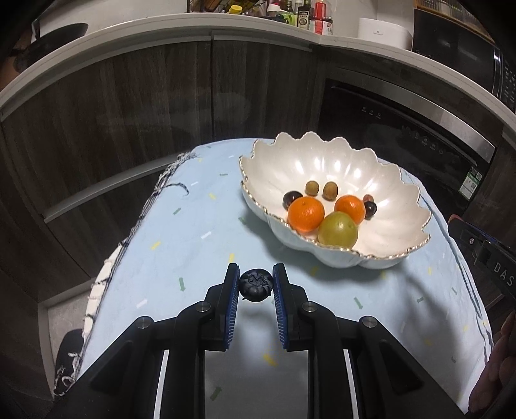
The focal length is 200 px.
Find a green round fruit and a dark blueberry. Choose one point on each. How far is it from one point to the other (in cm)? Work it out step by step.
Green round fruit: at (337, 228), depth ≈ 20.1 cm
Dark blueberry: at (256, 286), depth ≈ 10.3 cm
Gap across the image ≈ 9.3 cm
Depth gap = 20.1 - 10.3 = 9.8 cm
Straight-line distance = √(gap across the image² + depth gap²) = √(9.3² + 9.8²) = 13.5 cm
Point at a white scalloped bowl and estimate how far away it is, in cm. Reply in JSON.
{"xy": [339, 168], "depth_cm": 34.0}
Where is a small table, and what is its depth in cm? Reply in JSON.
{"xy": [193, 225], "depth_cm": 25.3}
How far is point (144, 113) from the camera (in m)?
0.38
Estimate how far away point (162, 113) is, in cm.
40.2
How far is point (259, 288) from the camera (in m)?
0.10
